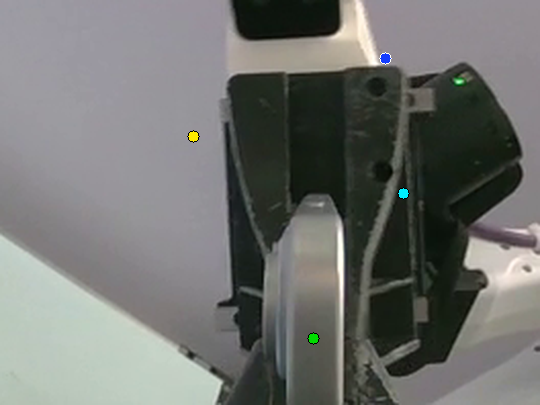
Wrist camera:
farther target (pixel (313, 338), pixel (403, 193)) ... pixel (403, 193)
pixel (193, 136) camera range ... 0.82 m
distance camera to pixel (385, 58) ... 0.77 m
